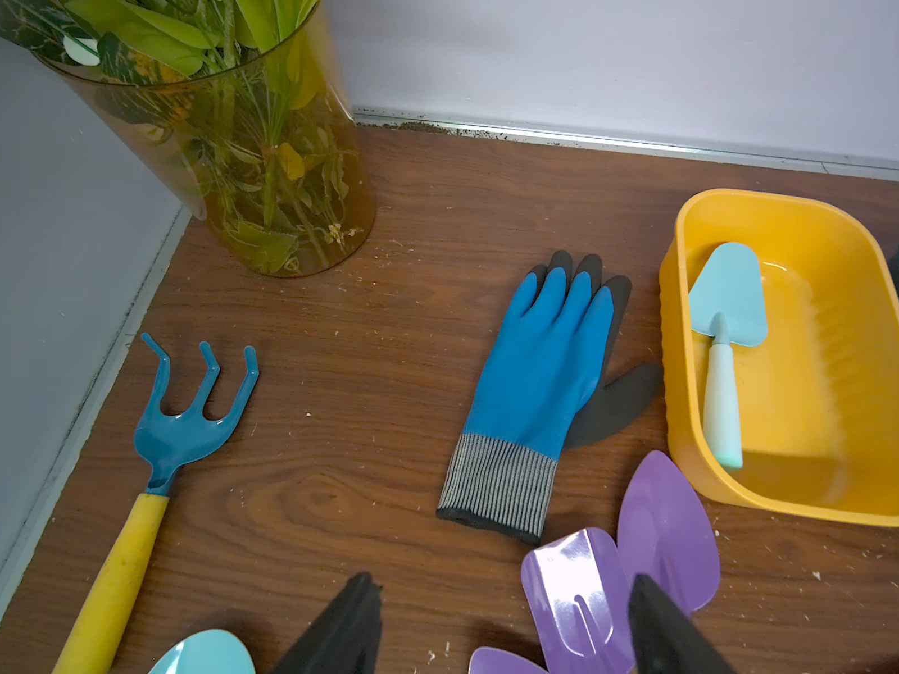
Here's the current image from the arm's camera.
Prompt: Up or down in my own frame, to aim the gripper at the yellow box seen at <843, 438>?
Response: down

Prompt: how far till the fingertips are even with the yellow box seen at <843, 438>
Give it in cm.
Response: ~18.5 centimeters

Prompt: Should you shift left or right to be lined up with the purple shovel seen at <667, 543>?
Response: right

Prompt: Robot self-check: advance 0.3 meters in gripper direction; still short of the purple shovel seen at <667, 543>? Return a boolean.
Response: false

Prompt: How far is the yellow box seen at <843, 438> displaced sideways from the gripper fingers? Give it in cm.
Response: right 28.2 centimeters

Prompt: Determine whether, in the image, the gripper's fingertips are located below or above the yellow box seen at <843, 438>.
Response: below

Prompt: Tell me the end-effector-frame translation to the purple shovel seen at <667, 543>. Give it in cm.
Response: right 12.3 centimeters, down 14.5 centimeters, forward 12.6 centimeters

